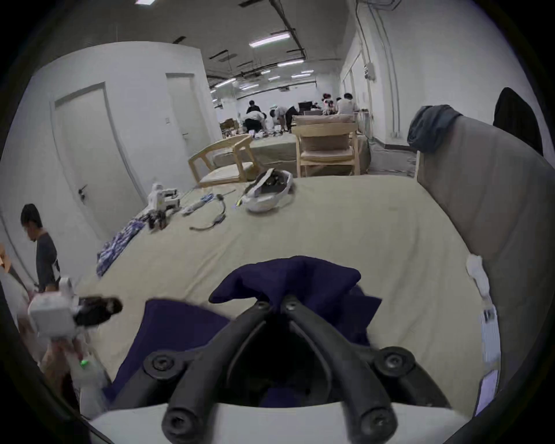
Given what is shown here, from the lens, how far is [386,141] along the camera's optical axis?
2.62 metres

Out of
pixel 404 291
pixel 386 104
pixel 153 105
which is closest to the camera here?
pixel 404 291

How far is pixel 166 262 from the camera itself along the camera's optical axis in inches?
20.26

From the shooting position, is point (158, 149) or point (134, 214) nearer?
point (134, 214)

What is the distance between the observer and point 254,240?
529 mm

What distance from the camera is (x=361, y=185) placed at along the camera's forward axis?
699mm

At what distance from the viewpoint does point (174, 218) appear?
0.80 meters

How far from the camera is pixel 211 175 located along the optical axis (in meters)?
1.47

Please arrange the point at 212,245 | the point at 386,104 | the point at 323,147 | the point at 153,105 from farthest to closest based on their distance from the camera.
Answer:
the point at 386,104
the point at 153,105
the point at 323,147
the point at 212,245

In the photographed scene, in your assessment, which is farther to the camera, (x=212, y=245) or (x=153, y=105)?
(x=153, y=105)

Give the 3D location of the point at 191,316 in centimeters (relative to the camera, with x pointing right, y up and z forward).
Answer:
(-21.3, -23.0, 32.7)

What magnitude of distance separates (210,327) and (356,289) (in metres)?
0.33

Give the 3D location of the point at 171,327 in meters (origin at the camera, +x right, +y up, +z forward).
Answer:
(-0.261, -0.259, 0.295)

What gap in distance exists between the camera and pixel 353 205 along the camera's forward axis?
577 millimetres

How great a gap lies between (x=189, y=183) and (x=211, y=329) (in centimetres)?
307.2

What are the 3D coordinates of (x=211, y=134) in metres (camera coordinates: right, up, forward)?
(-1.544, 2.045, 3.280)

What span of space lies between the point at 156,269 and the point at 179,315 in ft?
0.89

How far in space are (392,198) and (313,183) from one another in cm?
38.8

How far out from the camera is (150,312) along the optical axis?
33.4 cm

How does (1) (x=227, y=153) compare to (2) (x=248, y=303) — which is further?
(1) (x=227, y=153)

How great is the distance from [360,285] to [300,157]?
129.5 centimetres

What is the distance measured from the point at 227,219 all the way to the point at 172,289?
1.162 ft

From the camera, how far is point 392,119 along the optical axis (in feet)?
7.53
